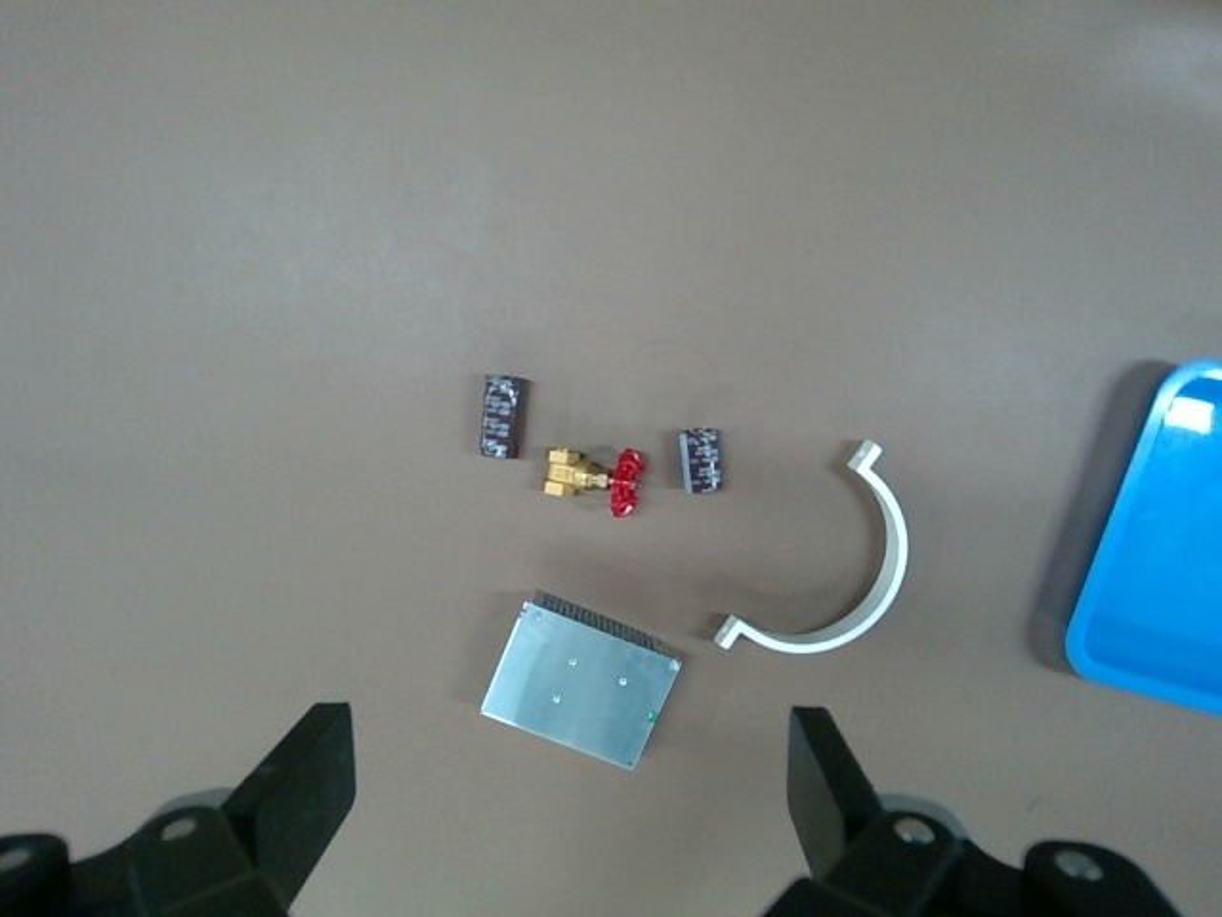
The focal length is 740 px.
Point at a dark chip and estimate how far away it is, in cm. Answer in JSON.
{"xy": [503, 421], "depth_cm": 55.2}
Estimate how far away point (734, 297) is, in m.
0.57
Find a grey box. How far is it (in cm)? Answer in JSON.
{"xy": [583, 679], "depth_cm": 56.9}
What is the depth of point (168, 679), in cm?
60.2
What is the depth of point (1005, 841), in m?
0.64
